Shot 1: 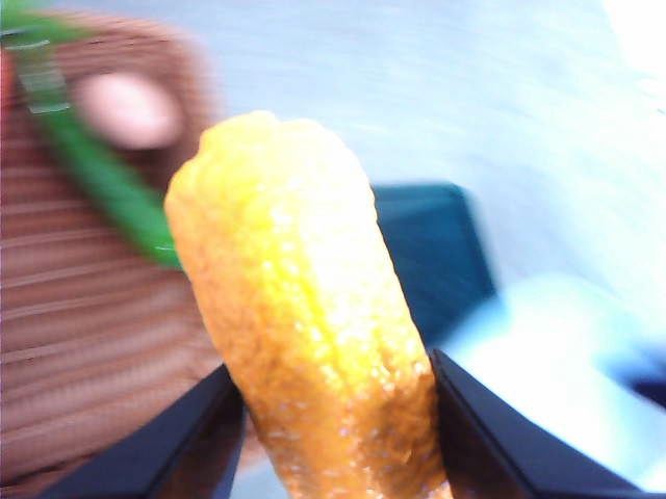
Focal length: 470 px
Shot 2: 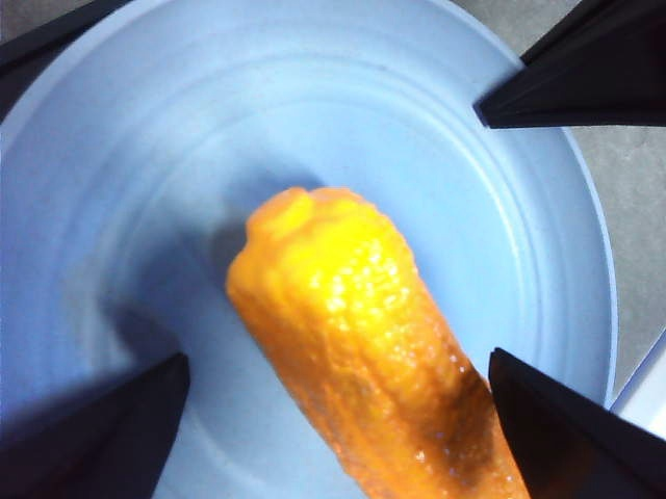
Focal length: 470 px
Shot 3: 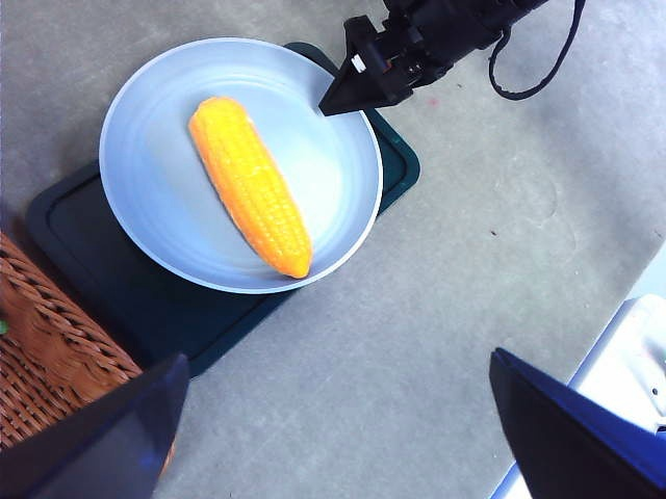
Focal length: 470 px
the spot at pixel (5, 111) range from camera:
34.4 centimeters
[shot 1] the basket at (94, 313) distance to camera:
29.9 centimeters
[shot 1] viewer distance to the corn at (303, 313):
8.6 centimeters
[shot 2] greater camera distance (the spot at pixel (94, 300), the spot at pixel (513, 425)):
the spot at pixel (94, 300)
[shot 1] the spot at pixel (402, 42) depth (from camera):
55.0 centimeters
